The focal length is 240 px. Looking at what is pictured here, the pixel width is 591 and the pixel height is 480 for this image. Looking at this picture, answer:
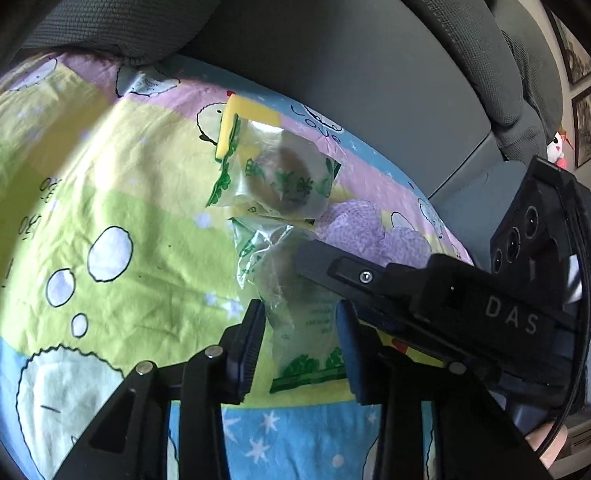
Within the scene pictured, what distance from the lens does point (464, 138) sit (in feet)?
1.59

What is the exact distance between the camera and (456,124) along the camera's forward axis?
0.46 meters

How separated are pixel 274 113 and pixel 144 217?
0.603 feet

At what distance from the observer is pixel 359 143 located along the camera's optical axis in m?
0.45

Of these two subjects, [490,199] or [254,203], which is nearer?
[254,203]

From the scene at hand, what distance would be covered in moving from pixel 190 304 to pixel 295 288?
0.06m

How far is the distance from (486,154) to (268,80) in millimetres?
648

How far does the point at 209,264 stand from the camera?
0.493ft

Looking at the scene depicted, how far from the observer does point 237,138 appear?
14.7 cm

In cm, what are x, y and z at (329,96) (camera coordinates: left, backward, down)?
(-6.2, -39.9, -27.5)

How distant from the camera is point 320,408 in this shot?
0.14 meters

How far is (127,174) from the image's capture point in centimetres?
14.0

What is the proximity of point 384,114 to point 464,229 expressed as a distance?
1.261 ft

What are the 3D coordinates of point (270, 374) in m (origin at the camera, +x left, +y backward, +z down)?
(0.017, -0.135, 0.085)

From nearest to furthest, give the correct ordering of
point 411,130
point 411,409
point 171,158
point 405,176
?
point 411,409, point 171,158, point 411,130, point 405,176

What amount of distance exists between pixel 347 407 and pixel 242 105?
29.6 centimetres

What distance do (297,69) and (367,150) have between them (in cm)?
21.5

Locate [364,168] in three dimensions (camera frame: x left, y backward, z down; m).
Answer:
(-0.115, -0.383, -0.121)

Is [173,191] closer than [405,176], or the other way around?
[173,191]

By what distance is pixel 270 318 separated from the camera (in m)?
0.12

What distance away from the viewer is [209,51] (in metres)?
0.29

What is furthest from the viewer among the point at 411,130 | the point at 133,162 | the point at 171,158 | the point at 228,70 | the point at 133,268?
the point at 411,130

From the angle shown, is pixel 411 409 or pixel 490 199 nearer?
pixel 411 409
